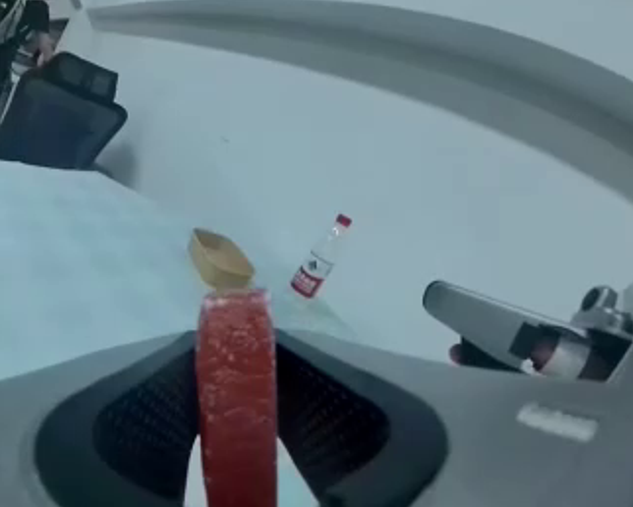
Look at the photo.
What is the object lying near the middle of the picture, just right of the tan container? A clear bottle with a red cap
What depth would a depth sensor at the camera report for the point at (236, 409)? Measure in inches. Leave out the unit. 3.6
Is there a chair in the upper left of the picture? Yes, a dark one
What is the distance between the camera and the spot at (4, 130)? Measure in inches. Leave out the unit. 27.0
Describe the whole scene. A gripper with dark, textured fingers is at the bottom of a wide-angle view, with a long red piece in front of it. Beyond it, a tan container and a bottle rest on a pale surface. A dark chair is at the upper left, and a grey device is on the right.
